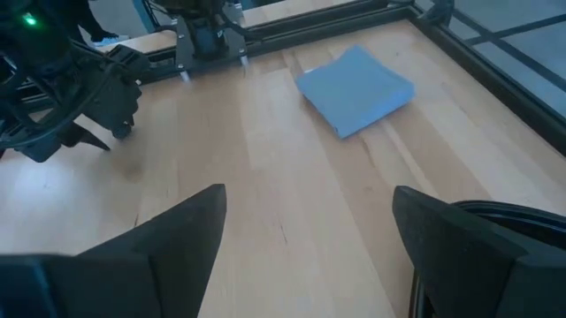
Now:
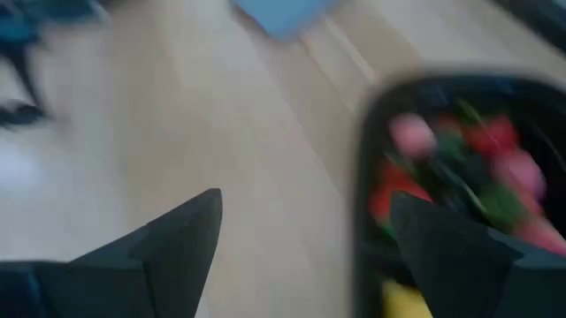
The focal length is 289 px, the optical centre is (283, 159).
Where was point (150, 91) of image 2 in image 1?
[215, 157]
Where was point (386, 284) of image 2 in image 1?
out of view
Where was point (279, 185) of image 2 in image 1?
[327, 278]
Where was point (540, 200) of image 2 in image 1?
out of view
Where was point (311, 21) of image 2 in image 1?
[374, 125]
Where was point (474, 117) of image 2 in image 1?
hidden
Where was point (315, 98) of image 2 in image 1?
[370, 197]
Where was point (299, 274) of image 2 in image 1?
out of view
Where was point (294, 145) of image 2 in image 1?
[346, 239]
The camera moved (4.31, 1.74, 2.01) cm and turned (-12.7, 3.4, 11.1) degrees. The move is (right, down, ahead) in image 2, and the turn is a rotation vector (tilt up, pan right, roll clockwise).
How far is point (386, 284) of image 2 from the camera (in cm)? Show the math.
Match in image 1: out of view, so can't triangulate
Estimated depth ≈ 19.4 cm
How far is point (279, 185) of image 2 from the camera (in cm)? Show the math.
Match in image 1: (327, 278)
Lens distortion: small
Corrected for the turn = (327, 278) rotated by (12.7, -3.4, -11.1) degrees = (322, 200)
Parallax in x = 322 − 279 = 43 px
Pixels from centre = 322 − 283 = 39 px
Depth = (focal length × move right − pixels from centre × move ahead) / parallax = (289 × 4.31 − 39 × 2.01) / 43 = (1245.59 − 78.39) / 43 = 1167.2 / 43 = 27.1 cm
